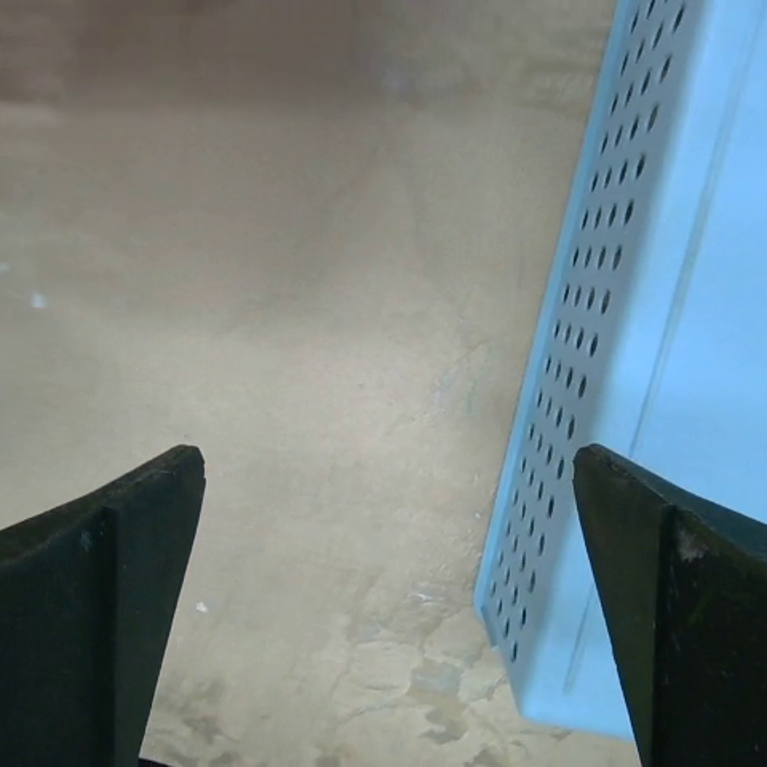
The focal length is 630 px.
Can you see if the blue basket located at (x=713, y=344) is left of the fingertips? No
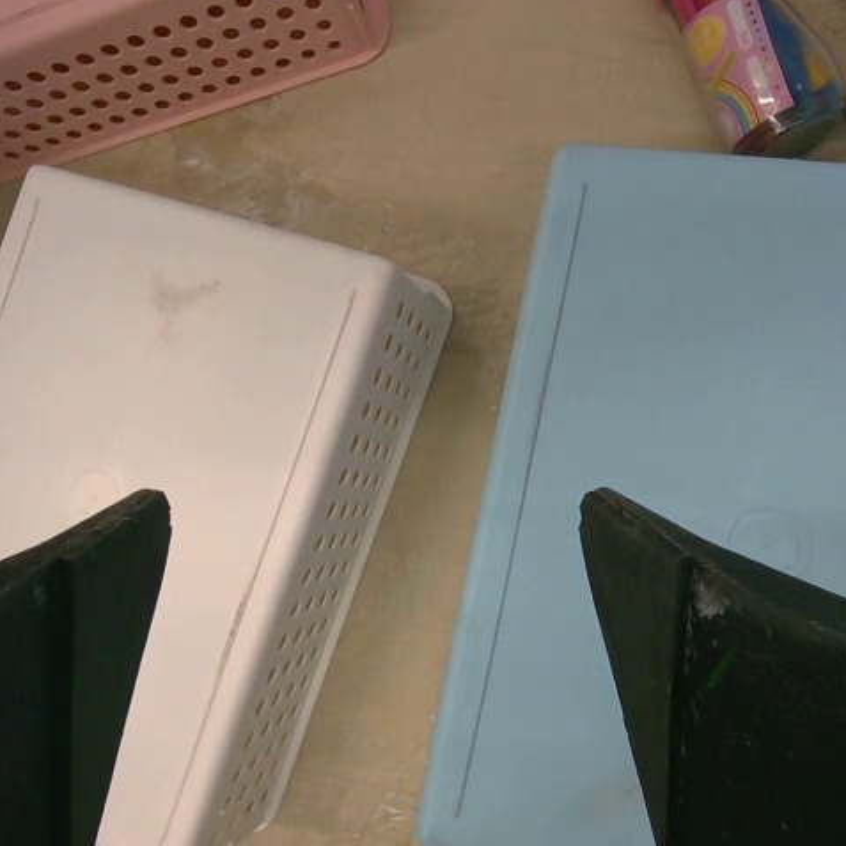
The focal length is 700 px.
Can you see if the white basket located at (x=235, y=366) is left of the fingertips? Yes
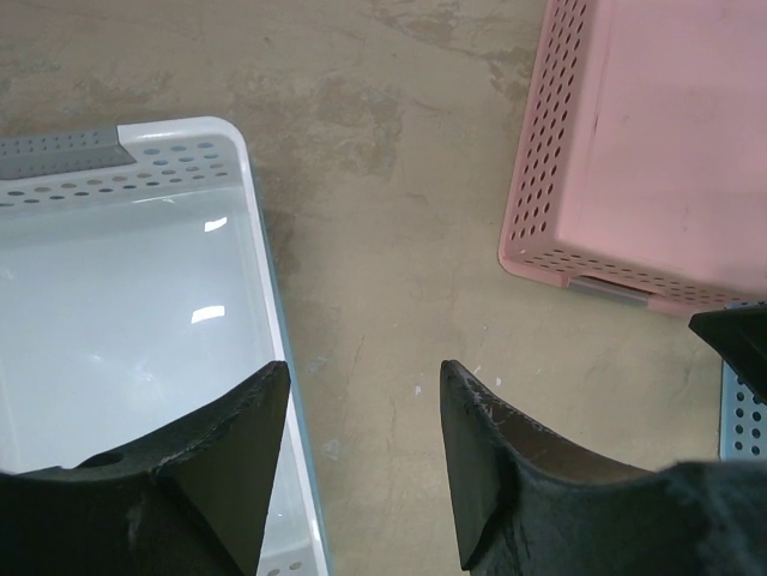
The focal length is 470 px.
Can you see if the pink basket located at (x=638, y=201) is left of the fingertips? No
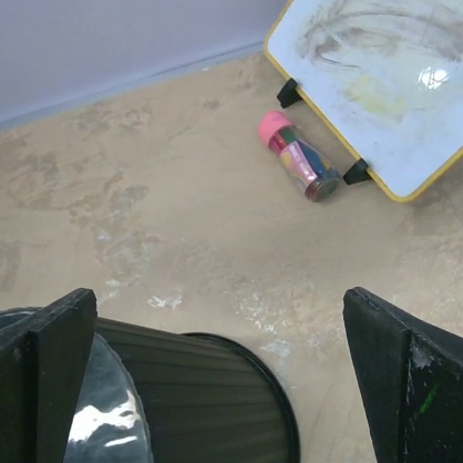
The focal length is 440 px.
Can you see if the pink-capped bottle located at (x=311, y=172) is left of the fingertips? No
